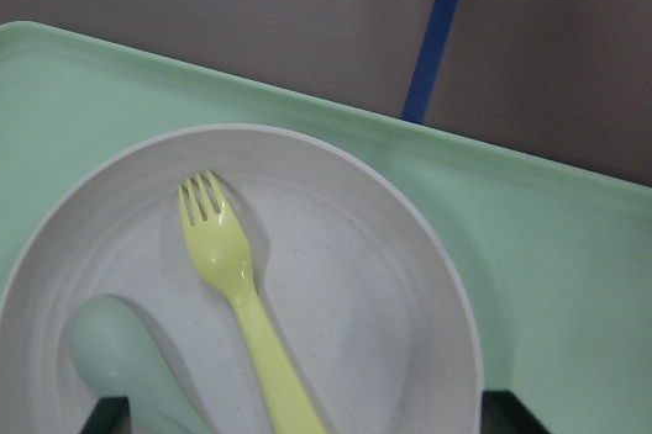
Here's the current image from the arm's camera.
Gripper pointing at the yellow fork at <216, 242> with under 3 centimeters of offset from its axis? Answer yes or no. no
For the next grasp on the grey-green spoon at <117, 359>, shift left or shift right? left
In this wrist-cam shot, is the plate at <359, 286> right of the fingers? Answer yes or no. yes
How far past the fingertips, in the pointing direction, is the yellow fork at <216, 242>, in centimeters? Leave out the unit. 9
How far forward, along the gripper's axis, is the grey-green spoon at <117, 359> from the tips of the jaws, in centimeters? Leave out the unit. 7
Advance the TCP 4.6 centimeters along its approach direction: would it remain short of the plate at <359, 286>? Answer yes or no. yes
